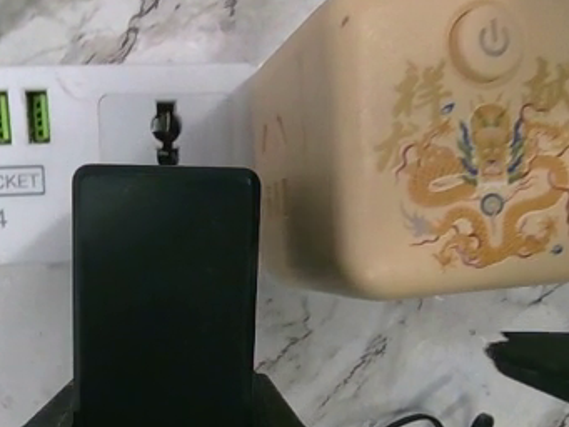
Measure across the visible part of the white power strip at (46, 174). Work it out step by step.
True size ~ 4.7 cm
Edge pixels: (45, 68), (48, 262)
Apparent size = sqrt((48 - 45)**2 + (262 - 68)**2) = 194 px
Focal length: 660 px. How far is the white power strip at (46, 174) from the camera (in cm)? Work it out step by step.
Depth = focal length * true size / apparent size = 660 * 4.7 / 194 = 16.0 cm
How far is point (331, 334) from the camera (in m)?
0.217
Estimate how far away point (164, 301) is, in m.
0.106
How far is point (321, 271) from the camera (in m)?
0.126
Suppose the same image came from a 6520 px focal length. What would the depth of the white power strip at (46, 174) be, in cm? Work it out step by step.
Depth = focal length * true size / apparent size = 6520 * 4.7 / 194 = 158.0 cm
